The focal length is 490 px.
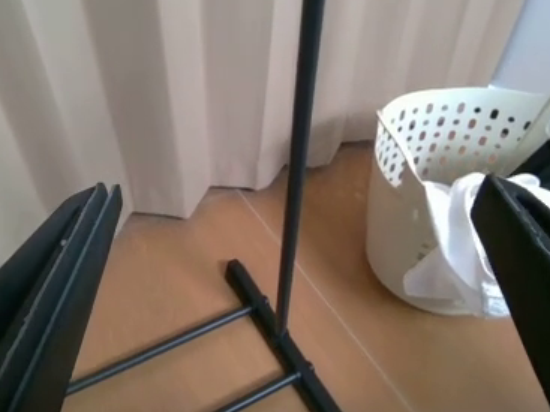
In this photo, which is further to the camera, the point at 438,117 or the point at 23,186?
the point at 438,117

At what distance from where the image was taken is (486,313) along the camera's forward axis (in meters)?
0.745

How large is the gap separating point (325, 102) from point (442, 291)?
20.00 inches

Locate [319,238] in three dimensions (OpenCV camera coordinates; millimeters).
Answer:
(102, 76, 1132)

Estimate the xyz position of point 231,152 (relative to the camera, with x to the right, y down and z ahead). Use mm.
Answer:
(-101, -124, 1123)

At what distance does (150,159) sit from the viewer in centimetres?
100.1

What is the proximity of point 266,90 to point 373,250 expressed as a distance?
15.65 inches

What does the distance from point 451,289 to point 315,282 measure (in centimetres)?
28.4

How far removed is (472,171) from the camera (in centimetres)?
112.2

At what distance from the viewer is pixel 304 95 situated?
1.808 ft

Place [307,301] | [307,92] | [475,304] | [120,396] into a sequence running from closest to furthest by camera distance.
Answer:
[307,92]
[475,304]
[120,396]
[307,301]

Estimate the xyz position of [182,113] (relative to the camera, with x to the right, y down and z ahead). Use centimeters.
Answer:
(-18.2, -18.1, 95.0)

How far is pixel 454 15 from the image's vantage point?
47.34 inches

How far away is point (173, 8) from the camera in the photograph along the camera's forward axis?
2.700 ft

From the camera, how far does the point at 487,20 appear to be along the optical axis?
50.31 inches

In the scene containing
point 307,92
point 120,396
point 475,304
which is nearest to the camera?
point 307,92

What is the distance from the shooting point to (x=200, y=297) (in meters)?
0.992

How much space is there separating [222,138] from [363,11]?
1.331 ft

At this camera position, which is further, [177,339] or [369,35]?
[369,35]

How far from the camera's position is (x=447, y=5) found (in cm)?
117.2

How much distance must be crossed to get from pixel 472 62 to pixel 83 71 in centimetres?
102.1

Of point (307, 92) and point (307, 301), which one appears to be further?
point (307, 301)

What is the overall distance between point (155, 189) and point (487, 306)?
0.688 m
